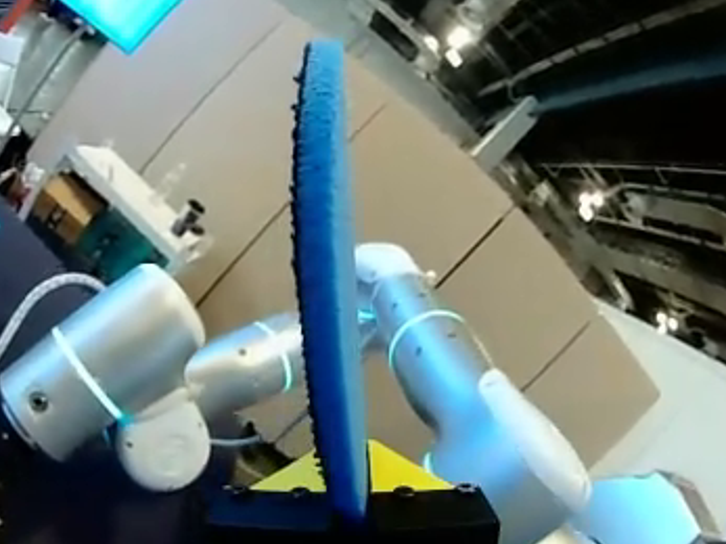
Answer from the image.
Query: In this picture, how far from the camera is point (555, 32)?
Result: 17.4 feet.
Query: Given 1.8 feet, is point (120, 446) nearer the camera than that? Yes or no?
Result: Yes.
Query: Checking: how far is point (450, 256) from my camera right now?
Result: 6.9 feet.
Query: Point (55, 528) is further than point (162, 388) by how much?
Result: 0.2 feet.
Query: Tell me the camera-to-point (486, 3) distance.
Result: 16.5 feet.
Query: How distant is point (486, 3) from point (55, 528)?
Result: 21.1 feet.
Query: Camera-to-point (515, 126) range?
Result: 21.3 feet.
